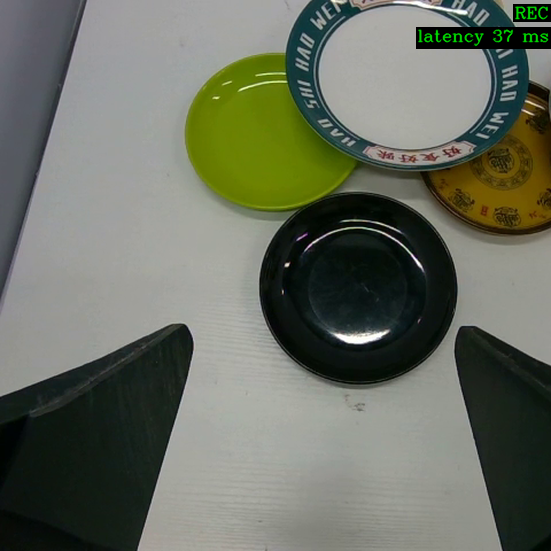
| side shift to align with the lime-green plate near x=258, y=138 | Left: 66 mm. |
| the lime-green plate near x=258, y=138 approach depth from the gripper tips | 260 mm. |
